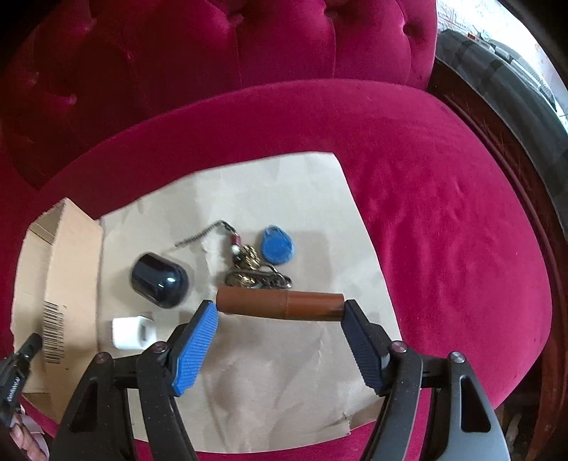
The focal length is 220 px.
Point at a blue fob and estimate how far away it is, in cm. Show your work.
Pixel: (277, 245)
Endpoints: (277, 226), (277, 265)
Size in the image = 265 − 226 = 39 px
True size ≈ 3.3 cm
Distance from the camera = focal length × true size / size in the image = 220 × 3.3 / 39 = 18.6 cm
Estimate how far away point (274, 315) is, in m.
0.11
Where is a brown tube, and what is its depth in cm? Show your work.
Pixel: (280, 306)
Endpoints: (279, 319), (281, 289)
Size in the image = √((281 − 279)² + (319 − 289)²) = 30 px
True size ≈ 1.6 cm
Distance from the camera = focal length × true size / size in the image = 220 × 1.6 / 30 = 11.7 cm
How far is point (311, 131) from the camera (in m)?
0.23
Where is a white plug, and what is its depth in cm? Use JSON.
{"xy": [133, 332], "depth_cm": 13.0}
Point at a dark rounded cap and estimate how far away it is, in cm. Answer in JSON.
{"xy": [159, 279], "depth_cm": 13.8}
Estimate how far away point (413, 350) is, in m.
0.07
